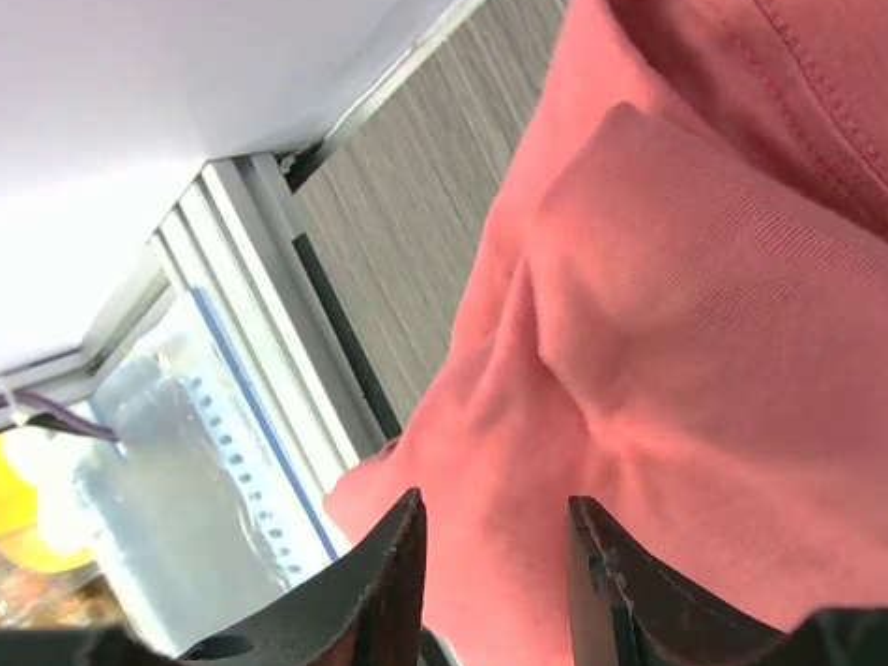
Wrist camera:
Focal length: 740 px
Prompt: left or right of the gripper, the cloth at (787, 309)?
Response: Right

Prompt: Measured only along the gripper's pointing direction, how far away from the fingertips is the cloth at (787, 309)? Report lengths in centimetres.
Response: Roughly 1.0cm

